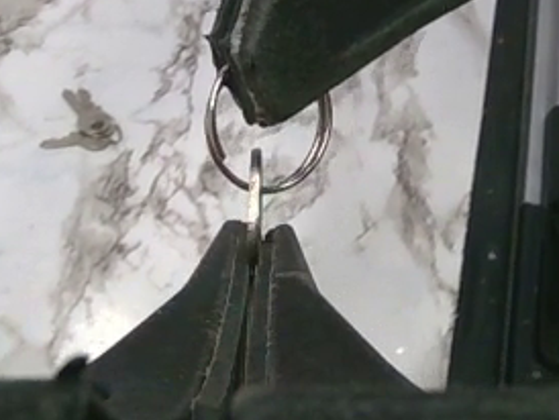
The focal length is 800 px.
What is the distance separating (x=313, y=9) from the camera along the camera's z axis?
113 millimetres

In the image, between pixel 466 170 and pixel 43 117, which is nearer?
pixel 43 117

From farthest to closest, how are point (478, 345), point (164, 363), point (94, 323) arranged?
1. point (478, 345)
2. point (94, 323)
3. point (164, 363)

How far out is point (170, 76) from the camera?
20.02 inches

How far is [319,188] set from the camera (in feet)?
1.59

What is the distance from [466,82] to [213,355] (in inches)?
19.74

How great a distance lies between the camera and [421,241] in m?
0.48

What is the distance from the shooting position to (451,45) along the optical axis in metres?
0.58

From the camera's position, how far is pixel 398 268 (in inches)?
18.26

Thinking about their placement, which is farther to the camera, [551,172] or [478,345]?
[551,172]

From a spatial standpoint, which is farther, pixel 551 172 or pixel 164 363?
pixel 551 172

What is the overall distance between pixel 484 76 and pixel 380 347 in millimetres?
234

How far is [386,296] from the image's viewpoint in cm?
45.2

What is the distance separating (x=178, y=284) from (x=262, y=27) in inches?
13.07

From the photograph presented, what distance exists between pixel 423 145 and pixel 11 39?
0.27 metres

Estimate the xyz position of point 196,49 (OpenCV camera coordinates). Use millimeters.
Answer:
(-55, -106, 525)

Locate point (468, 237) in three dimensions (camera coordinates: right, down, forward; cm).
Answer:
(11.5, 1.6, 48.9)

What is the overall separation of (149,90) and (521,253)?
0.25 m

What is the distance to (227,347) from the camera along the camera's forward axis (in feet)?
0.30

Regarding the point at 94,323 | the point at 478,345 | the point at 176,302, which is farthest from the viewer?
the point at 478,345

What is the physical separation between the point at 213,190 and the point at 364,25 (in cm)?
35.3

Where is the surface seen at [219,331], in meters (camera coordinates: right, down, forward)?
(-0.007, 0.014, 0.096)

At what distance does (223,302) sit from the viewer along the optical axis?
0.348ft
